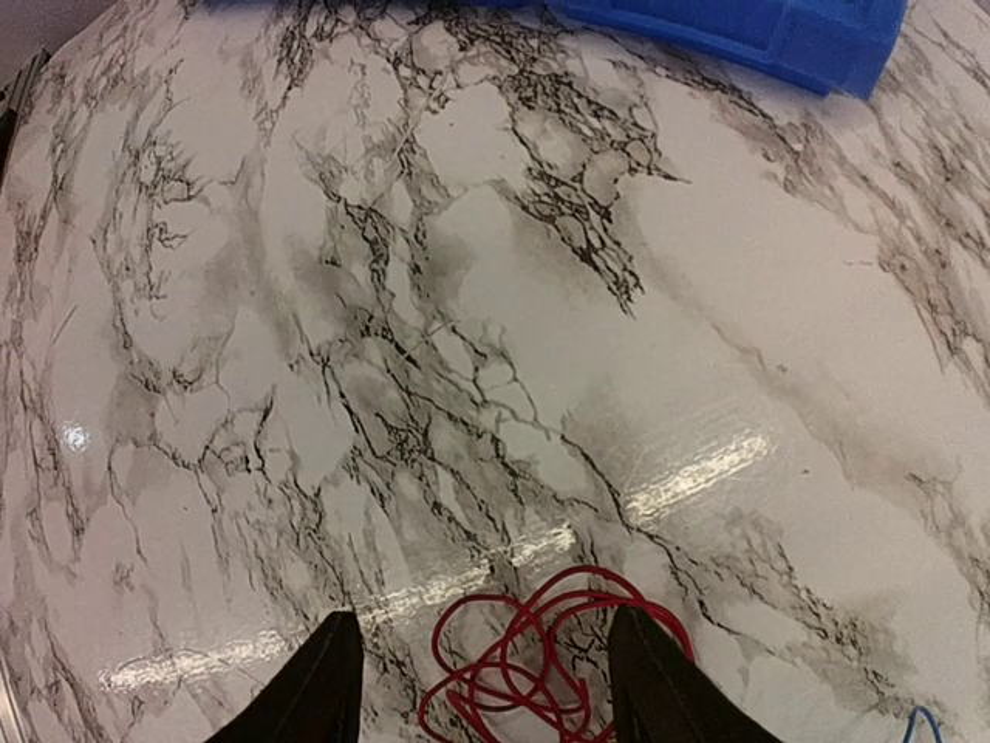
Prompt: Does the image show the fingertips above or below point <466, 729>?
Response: In the image, the fingertips are above point <466, 729>.

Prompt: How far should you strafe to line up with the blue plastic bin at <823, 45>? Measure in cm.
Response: Roughly 12.1 centimeters right.

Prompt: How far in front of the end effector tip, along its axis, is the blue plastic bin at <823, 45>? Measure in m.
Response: 0.112 meters from the fingertips.

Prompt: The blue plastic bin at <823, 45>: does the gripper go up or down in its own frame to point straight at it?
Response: The gripper should go up.

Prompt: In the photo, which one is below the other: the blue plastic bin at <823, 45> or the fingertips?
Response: In the photo, the fingertips are below the blue plastic bin at <823, 45>.

